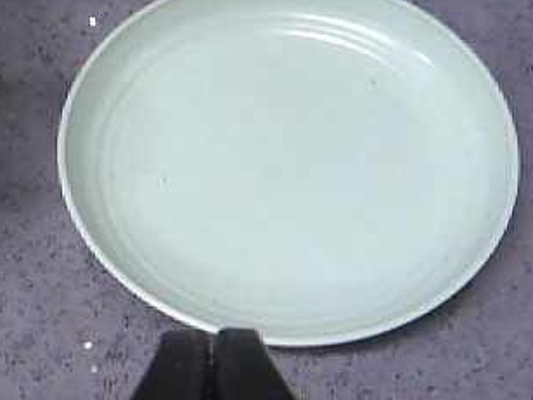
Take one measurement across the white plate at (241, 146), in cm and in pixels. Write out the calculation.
Real size ≈ 19.2 cm
Edges: (65, 109), (512, 205)
Size in pixels = √((512 - 65)² + (205 - 109)²) = 457 px
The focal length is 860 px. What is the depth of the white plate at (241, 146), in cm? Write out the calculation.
Depth = focal length × real size / size in pixels = 860 × 19.2 / 457 = 36.1 cm
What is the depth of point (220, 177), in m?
0.39
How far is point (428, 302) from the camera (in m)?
0.33
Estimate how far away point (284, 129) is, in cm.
40.0
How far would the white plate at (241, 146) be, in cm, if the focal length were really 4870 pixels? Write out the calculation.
Depth = focal length × real size / size in pixels = 4870 × 19.2 / 457 = 204.6 cm
